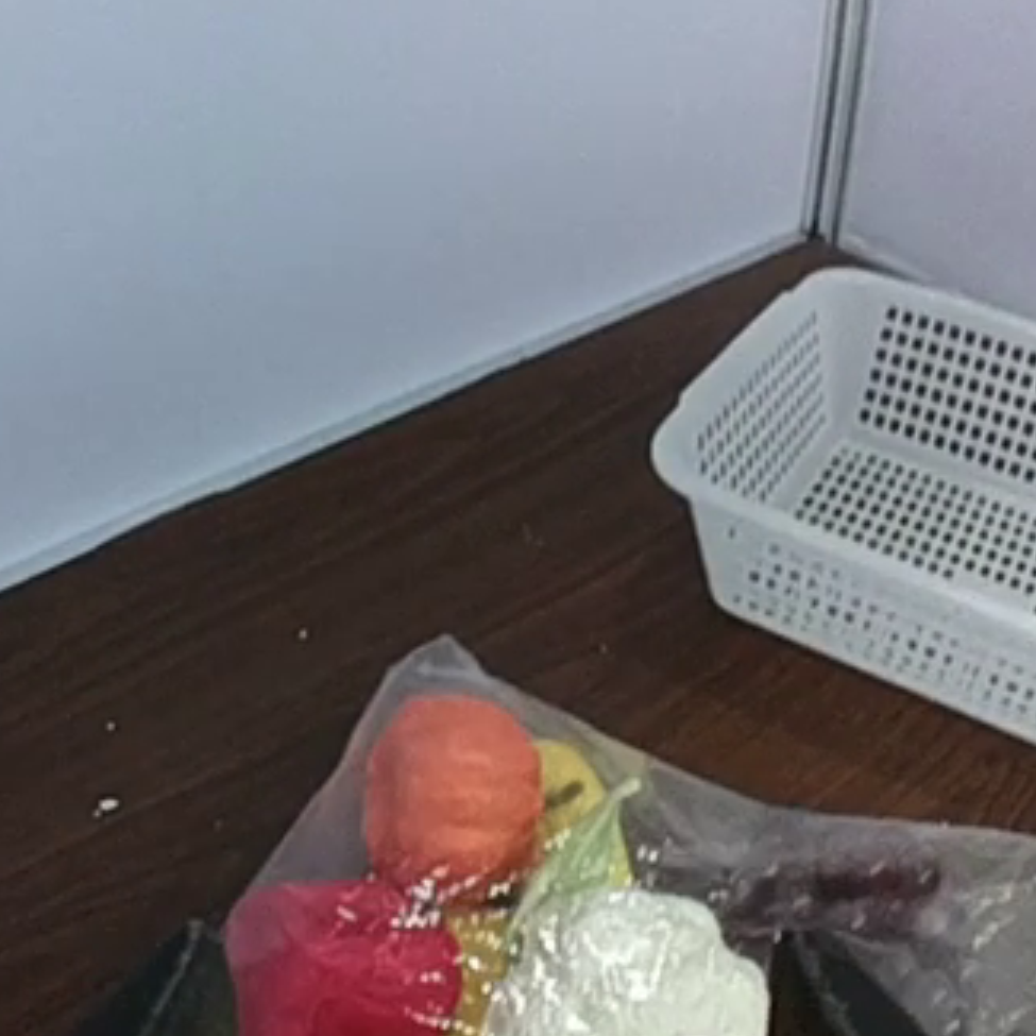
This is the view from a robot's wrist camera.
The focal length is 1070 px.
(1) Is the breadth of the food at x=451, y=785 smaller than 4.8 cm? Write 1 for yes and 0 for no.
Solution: 0
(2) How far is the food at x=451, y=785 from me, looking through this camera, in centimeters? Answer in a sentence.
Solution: Looking through the camera, the food at x=451, y=785 is about 35.3 cm away.
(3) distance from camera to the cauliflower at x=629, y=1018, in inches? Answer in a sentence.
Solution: The cauliflower at x=629, y=1018 appears at a camera distance of 10.8 in.
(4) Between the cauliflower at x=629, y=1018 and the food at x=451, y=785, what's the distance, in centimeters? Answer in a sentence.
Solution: The cauliflower at x=629, y=1018 and the food at x=451, y=785 sit about 10.7 cm from each other.
